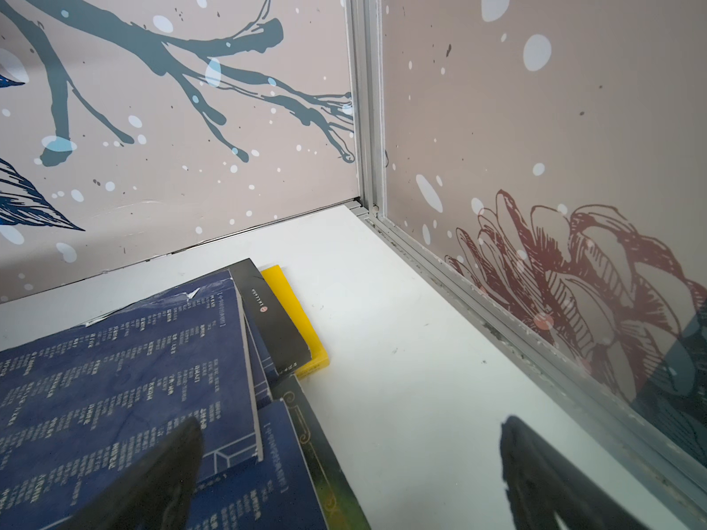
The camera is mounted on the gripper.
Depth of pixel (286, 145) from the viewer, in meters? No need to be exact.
approximately 0.47 meters
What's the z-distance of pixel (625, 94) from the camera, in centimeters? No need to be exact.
approximately 19 centimeters
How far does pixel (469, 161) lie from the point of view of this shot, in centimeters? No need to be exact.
approximately 33 centimeters
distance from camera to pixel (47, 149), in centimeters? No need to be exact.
approximately 35 centimeters
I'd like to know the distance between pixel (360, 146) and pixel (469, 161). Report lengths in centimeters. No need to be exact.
approximately 23 centimeters
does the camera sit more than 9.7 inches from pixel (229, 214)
yes
